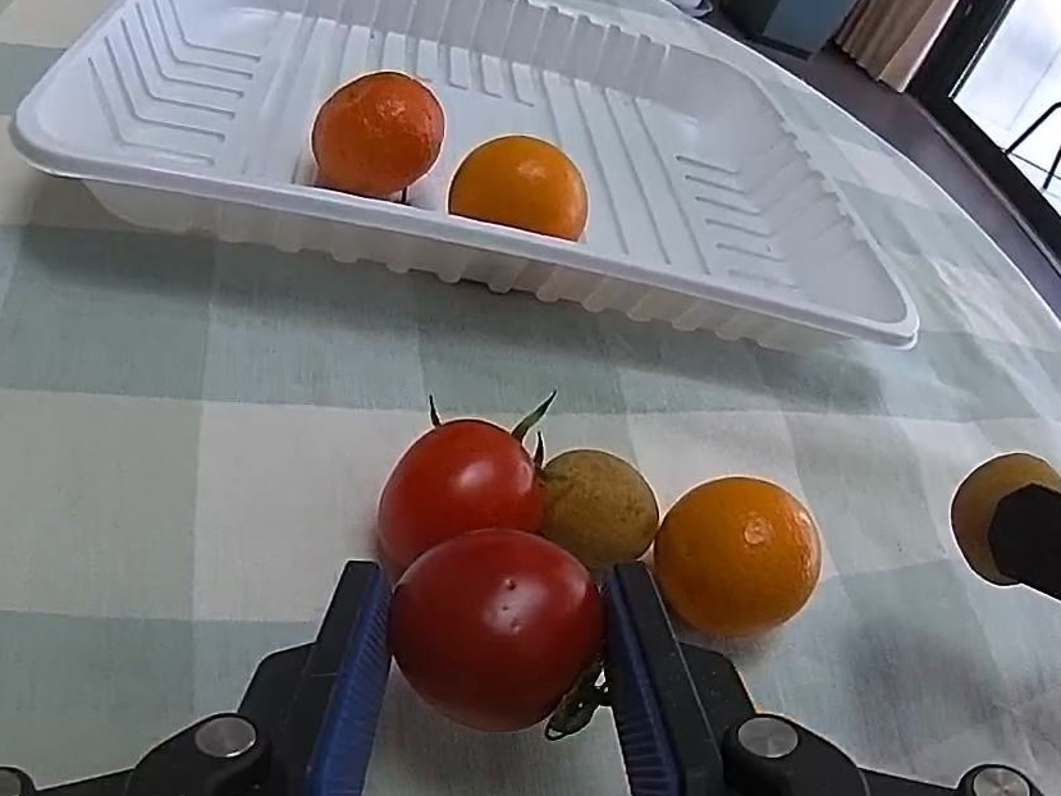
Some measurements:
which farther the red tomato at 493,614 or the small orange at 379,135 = The small orange
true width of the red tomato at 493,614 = 30 millimetres
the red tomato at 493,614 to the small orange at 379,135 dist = 154 millimetres
